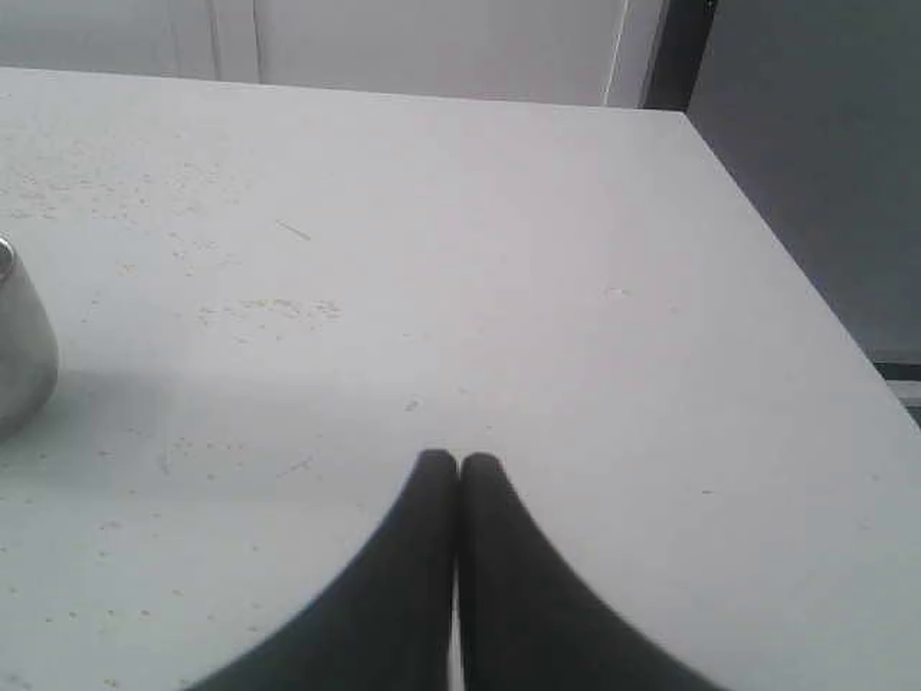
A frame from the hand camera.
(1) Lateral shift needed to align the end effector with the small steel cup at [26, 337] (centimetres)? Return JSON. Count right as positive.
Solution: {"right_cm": -18.1}
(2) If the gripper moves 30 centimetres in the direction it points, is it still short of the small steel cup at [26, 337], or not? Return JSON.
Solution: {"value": false}
